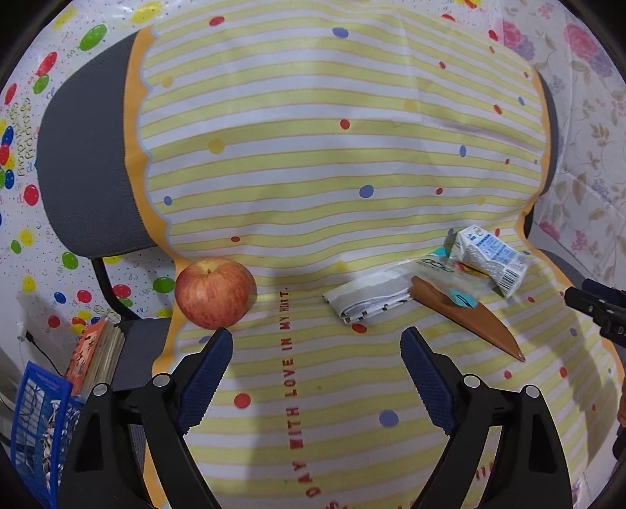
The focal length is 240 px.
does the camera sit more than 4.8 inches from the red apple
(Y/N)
Y
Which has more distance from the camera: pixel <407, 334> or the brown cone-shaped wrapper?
The brown cone-shaped wrapper
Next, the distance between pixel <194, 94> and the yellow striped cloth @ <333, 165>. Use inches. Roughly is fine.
6 inches
